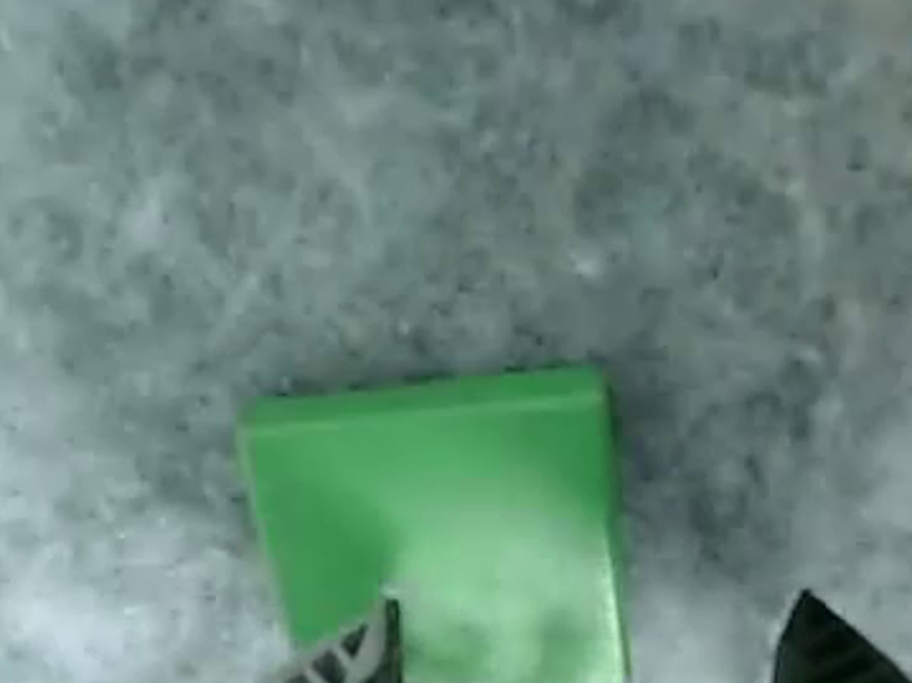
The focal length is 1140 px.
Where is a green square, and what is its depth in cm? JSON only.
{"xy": [453, 496], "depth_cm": 11.8}
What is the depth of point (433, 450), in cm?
11.6
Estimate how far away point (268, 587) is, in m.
0.132
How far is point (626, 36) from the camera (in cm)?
10.2
